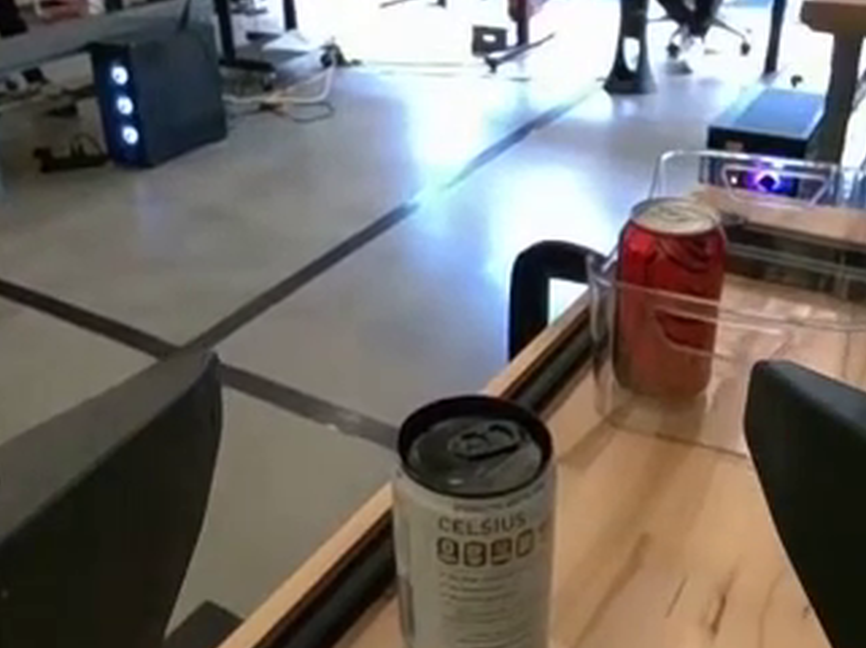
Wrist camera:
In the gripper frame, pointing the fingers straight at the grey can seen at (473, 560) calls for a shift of 10 millimetres right and 138 millimetres down.
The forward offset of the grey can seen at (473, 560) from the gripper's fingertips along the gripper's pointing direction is 137 millimetres.
